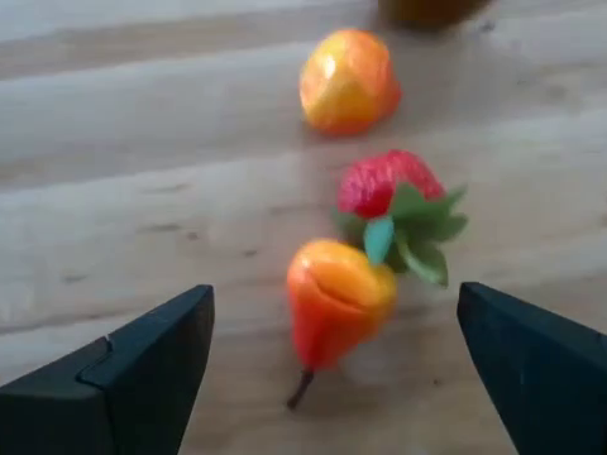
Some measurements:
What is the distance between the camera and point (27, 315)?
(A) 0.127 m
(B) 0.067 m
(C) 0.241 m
(A) 0.127 m
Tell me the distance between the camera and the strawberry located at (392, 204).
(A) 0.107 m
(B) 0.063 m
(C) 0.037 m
(A) 0.107 m
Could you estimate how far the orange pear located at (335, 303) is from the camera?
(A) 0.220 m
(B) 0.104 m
(B) 0.104 m
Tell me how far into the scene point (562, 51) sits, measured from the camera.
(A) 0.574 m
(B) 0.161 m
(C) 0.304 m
(B) 0.161 m
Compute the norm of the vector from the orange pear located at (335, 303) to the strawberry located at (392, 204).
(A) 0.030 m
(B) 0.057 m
(A) 0.030 m
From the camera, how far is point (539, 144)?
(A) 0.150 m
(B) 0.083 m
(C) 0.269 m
(A) 0.150 m
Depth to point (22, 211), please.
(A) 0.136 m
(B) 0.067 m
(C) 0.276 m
(A) 0.136 m
